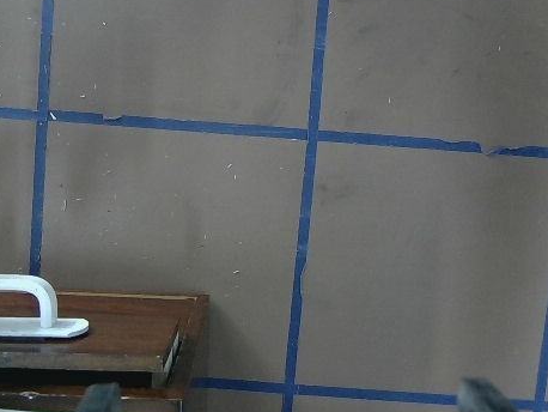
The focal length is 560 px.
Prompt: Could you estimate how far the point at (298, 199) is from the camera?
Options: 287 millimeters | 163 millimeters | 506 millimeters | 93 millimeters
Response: 506 millimeters

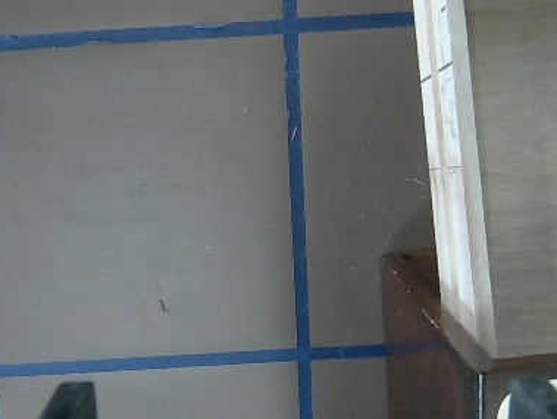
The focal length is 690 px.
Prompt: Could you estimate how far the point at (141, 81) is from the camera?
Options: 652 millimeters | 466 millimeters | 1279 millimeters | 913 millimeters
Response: 466 millimeters

